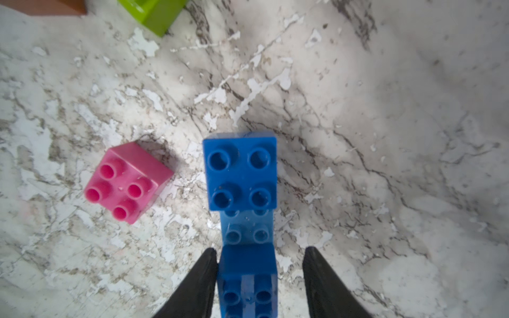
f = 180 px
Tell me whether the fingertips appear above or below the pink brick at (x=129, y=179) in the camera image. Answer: below
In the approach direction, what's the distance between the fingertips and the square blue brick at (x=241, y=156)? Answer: 1.0 centimetres
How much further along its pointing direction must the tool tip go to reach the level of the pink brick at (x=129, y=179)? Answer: 2.0 centimetres
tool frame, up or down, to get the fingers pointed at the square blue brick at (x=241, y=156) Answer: up
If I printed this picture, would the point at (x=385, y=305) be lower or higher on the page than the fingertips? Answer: lower
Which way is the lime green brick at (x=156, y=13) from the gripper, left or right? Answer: left
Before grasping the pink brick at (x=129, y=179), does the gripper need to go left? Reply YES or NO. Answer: YES
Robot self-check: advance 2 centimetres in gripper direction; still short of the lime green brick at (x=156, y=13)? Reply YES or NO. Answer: YES
